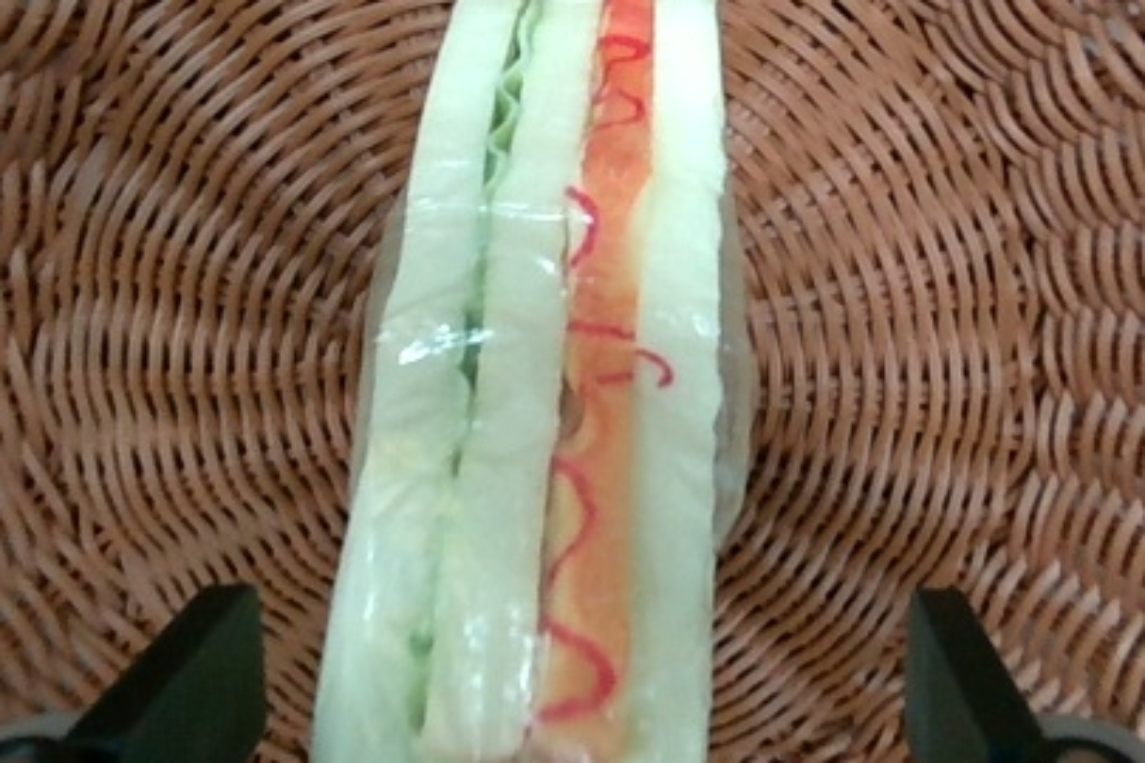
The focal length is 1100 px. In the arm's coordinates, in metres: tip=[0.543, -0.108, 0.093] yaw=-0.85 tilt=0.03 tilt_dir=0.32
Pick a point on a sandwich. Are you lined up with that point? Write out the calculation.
Sandwich: pixel (532, 527)
Where the gripper would land: (593, 605)
Gap right in the picture: about -0.006 m
Gap up in the picture: about 0.021 m
Picture right, in the arm's axes = (cos(yaw), sin(yaw)) = (cos(-0.85), sin(-0.85)) = (0.660, -0.751)
Picture up, in the arm's axes = (-sin(yaw), cos(yaw)) = (0.751, 0.660)
Move = gap right * picture right + gap up * picture up = -0.006 * (0.660, -0.751) + 0.021 * (0.751, 0.660) = (0.012, 0.018) m
Goal = tip + move = (0.543, -0.108) + (0.012, 0.018) = (0.555, -0.090) m
Length of the move = sqrt(0.012^2 + 0.018^2) = 0.022 m
Lined up (within 0.02 m)? 0.022 >= 0.02, so no
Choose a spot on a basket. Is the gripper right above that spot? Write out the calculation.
Basket: pixel (1007, 128)
Where the gripper would land: (593, 605)
Gap right in the picture: about 0.082 m
Gap up in the picture: about 0.068 m
Picture right, in the arm's axes = (cos(yaw), sin(yaw)) = (cos(-0.85), sin(-0.85)) = (0.660, -0.751)
Picture up, in the arm's axes = (-sin(yaw), cos(yaw)) = (0.751, 0.660)
Move = gap right * picture right + gap up * picture up = 0.082 * (0.660, -0.751) + 0.068 * (0.751, 0.660) = (0.105, -0.017) m
Goal = tip + move = (0.543, -0.108) + (0.105, -0.017) = (0.648, -0.125) m
Length of the move = sqrt(0.105^2 + (-0.017)^2) = 0.106 m
Lined up (within 0.02 m)? 0.106 >= 0.02, so no
